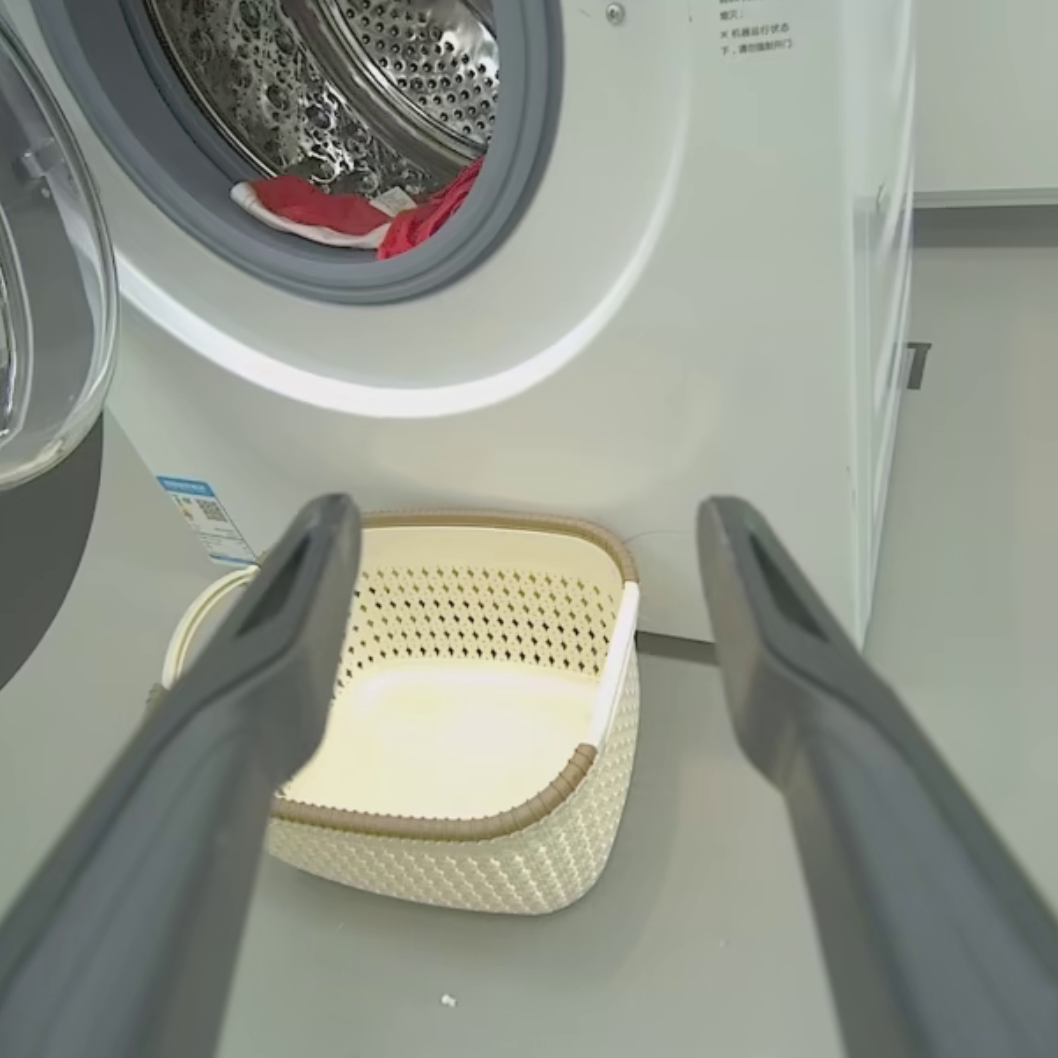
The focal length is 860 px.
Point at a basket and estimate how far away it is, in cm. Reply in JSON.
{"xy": [506, 736], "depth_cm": 58.5}
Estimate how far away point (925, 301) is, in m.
0.867
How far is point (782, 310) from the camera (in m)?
0.406
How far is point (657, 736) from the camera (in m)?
0.558
